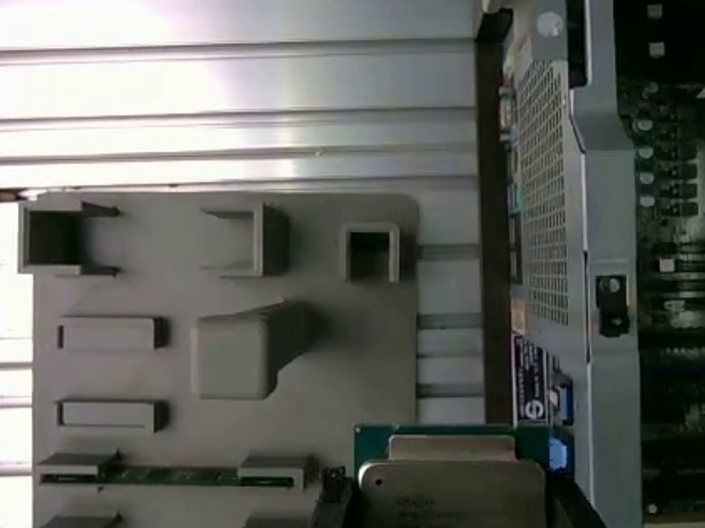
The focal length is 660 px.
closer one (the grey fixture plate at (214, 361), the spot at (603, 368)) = the spot at (603, 368)
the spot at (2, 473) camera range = 40.1 cm
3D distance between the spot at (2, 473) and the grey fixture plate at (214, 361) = 24.0 cm
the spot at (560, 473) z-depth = 14.6 cm
